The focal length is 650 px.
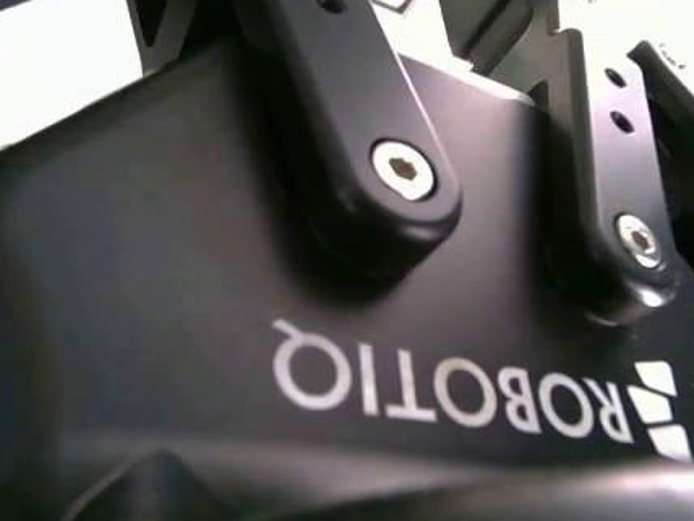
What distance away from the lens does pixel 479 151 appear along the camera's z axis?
93 millimetres

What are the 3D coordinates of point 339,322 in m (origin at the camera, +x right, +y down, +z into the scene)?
(-0.001, 0.007, 0.069)

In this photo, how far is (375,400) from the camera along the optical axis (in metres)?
0.066

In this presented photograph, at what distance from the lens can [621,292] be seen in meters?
0.082

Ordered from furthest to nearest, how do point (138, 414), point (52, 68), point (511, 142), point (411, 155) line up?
point (52, 68), point (511, 142), point (411, 155), point (138, 414)

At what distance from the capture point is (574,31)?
0.115m

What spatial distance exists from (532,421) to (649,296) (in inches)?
0.97

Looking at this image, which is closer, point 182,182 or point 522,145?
point 182,182

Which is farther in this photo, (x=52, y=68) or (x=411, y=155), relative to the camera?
(x=52, y=68)

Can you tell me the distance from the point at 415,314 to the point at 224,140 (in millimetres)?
30

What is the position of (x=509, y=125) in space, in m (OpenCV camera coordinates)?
(0.026, -0.021, 0.101)

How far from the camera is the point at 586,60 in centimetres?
10.9

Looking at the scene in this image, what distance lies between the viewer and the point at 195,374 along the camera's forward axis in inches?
2.36

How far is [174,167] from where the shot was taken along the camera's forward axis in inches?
2.80

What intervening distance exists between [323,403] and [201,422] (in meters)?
0.012

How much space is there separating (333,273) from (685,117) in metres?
0.095

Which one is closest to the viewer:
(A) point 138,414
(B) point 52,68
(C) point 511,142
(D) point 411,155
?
(A) point 138,414

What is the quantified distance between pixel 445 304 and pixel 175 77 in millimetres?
44

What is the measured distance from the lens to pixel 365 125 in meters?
0.075

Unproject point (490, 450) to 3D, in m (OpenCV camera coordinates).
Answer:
(0.015, 0.020, 0.069)

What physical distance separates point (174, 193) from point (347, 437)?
0.102 feet

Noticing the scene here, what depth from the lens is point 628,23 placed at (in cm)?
16.7

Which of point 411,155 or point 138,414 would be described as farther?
point 411,155
